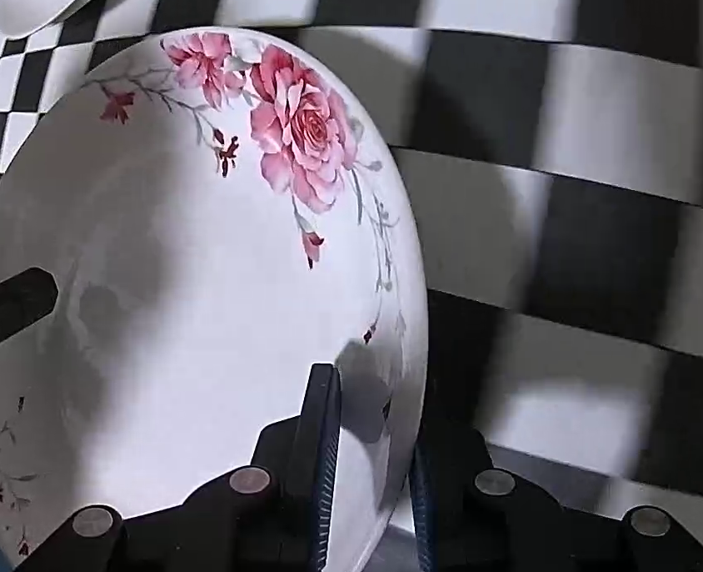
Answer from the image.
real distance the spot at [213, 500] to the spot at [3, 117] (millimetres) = 268
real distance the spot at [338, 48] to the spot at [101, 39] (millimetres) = 125
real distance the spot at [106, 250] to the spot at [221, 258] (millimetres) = 51
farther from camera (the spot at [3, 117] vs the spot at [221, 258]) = spot at [3, 117]
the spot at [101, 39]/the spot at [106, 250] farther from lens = spot at [101, 39]
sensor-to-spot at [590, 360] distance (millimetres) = 117
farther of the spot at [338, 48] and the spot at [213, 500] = spot at [338, 48]
